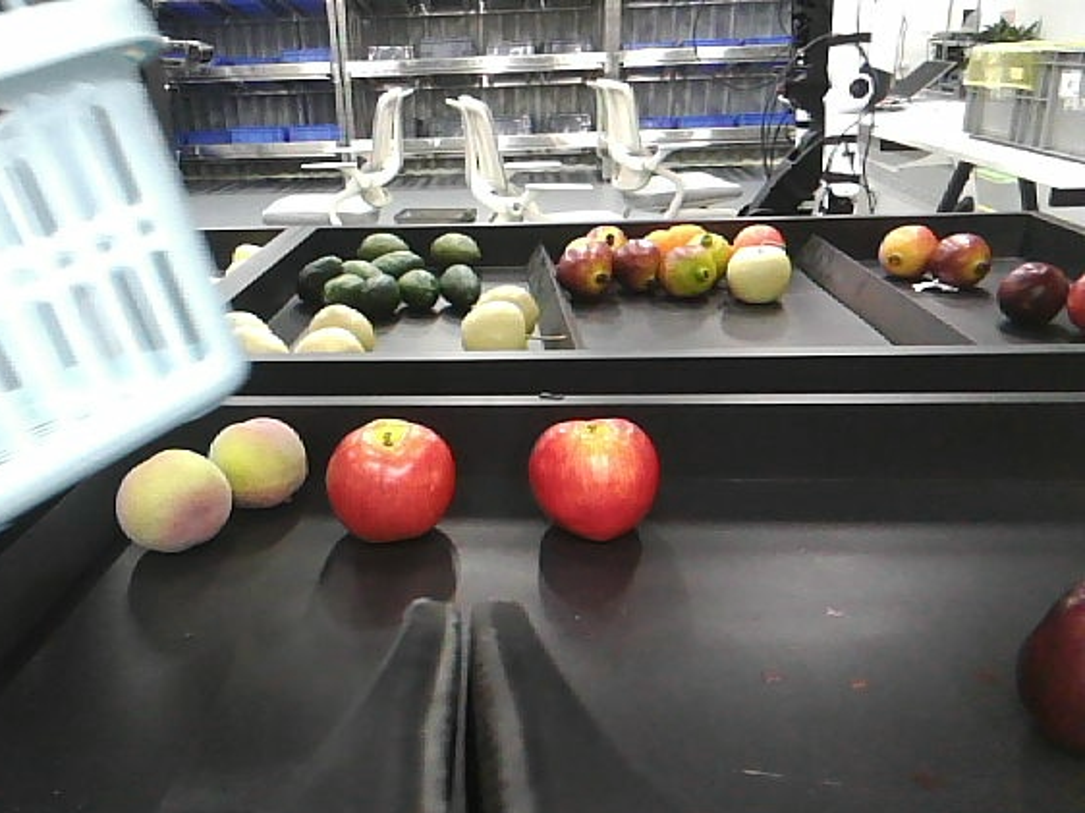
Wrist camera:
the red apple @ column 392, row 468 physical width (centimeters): 9.6
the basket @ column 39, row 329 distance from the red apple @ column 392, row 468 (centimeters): 32.8
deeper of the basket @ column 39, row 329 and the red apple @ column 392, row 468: red apple
